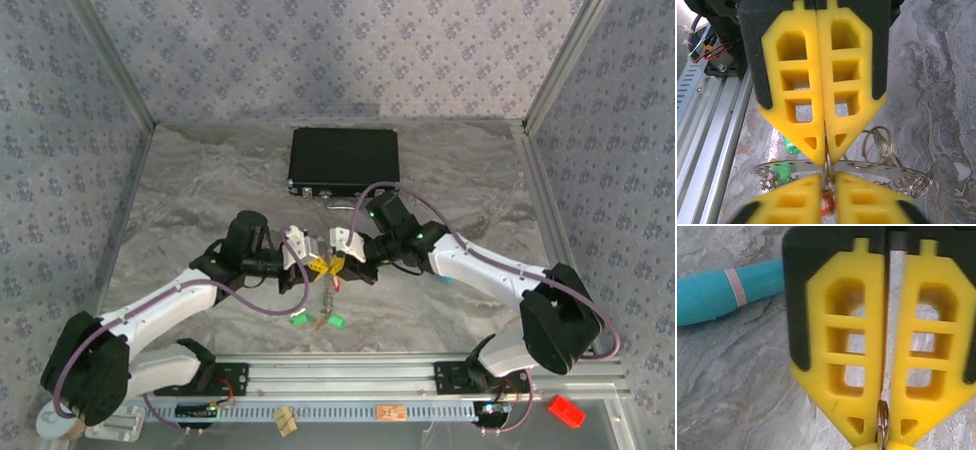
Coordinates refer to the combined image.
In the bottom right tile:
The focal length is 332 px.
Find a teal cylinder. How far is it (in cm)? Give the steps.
Pixel: (719, 293)
Endpoints: (716, 270), (727, 313)
Apparent size = √((727 − 716)² + (313 − 270)²) = 44 px
Actual size ≈ 4.1 cm
Depth = focal length × actual size ÷ apparent size = 332 × 4.1 ÷ 44 = 30.9 cm
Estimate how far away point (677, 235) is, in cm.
40.6
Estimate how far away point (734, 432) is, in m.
0.250
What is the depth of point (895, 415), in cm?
9.5
